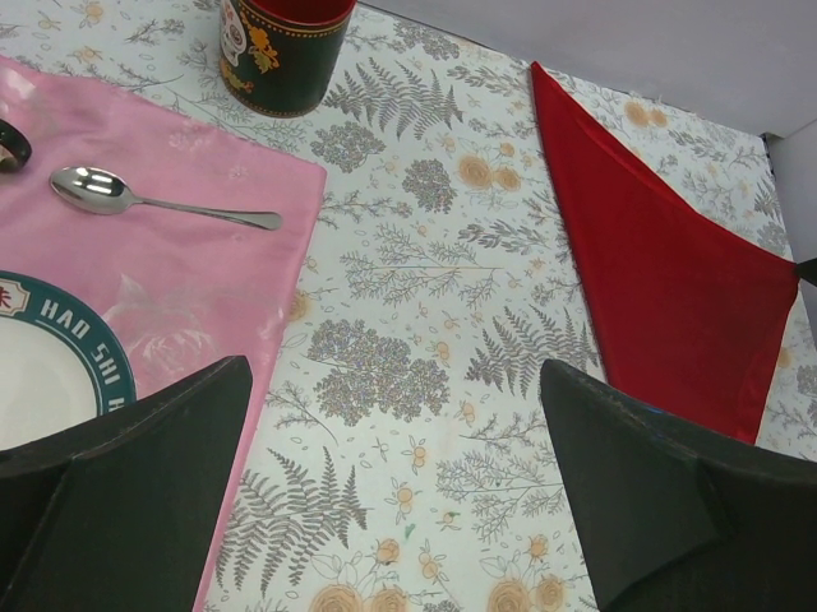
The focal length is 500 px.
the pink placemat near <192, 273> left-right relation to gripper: left
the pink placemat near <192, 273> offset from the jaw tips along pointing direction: 193 mm
